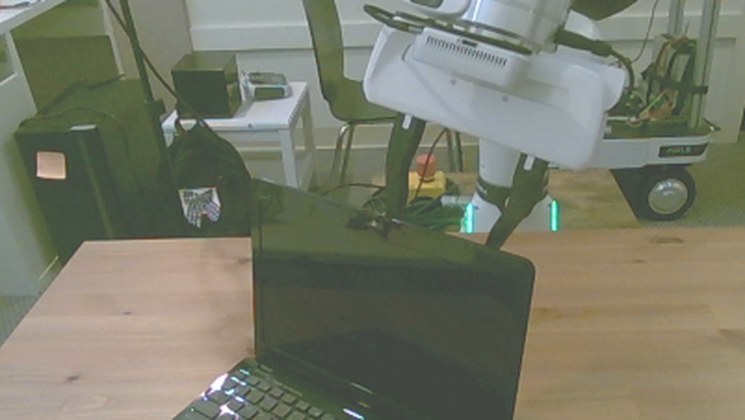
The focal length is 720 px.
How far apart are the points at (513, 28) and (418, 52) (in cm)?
8.7
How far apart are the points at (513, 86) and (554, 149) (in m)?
0.059
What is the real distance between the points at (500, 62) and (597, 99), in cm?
8.0
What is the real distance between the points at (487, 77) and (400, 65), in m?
0.074
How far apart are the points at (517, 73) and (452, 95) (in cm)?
5.4
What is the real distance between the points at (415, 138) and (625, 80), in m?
0.169
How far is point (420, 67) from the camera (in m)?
0.580
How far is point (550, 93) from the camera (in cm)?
54.6
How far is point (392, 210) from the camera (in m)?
0.614
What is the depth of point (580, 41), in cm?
54.2
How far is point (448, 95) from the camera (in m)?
0.574
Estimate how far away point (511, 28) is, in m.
0.526
